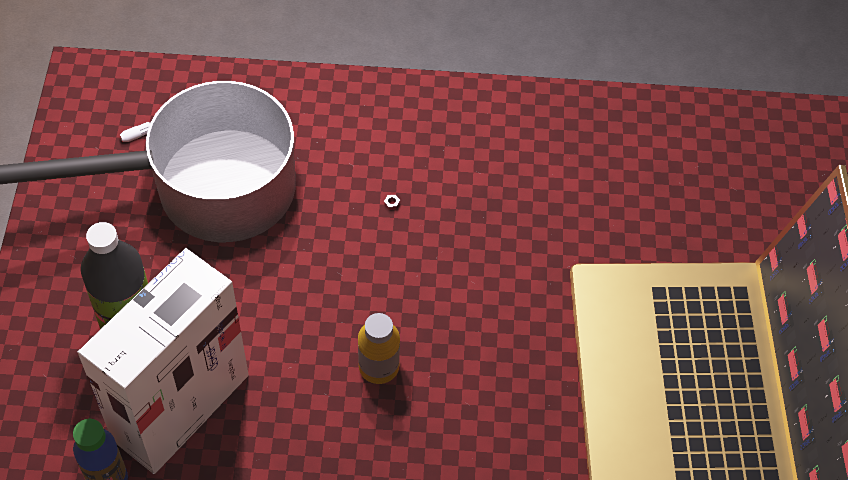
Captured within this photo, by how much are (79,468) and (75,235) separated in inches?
11.75

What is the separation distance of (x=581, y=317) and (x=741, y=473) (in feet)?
0.816

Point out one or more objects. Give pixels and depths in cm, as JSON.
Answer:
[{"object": "box", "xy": [167, 360], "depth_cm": 137.8}, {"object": "plug", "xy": [134, 132], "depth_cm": 173.4}]

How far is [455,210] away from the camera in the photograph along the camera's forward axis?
170.1cm

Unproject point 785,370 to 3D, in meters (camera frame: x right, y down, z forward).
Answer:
(0.399, 0.144, 1.556)

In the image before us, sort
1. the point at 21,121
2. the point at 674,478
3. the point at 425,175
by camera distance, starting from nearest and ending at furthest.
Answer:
the point at 674,478 < the point at 425,175 < the point at 21,121

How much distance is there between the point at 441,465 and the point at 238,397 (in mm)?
238

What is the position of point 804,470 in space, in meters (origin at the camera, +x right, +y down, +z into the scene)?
(0.402, 0.244, 1.491)

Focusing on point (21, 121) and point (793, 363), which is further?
point (21, 121)

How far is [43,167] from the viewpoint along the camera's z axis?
157.9 centimetres

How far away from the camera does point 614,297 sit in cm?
162.8

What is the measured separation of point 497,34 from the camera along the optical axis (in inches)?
119.77

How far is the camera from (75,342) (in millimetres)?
1592

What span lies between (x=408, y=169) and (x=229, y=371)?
0.364m

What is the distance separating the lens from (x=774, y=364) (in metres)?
1.584

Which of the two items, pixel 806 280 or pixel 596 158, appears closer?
pixel 806 280

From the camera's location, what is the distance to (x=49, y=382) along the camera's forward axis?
1565 mm

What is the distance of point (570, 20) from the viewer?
3069 mm
